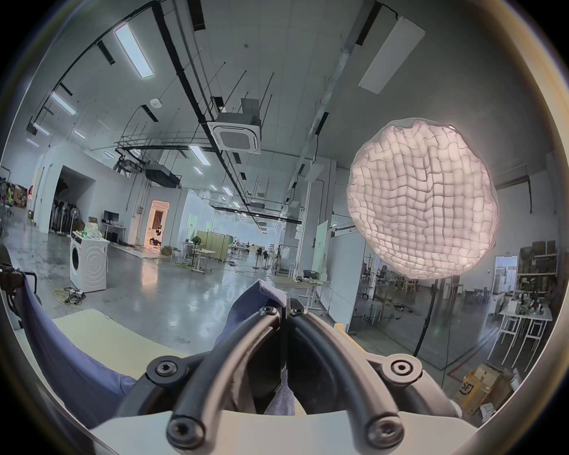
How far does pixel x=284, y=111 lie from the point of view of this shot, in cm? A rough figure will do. 418
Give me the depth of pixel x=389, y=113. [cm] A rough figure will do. 313
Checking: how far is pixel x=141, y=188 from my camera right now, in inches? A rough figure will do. 219
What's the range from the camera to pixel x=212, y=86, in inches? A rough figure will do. 130
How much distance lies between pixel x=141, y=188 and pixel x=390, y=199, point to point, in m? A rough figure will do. 8.60
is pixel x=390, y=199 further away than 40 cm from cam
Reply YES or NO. YES.
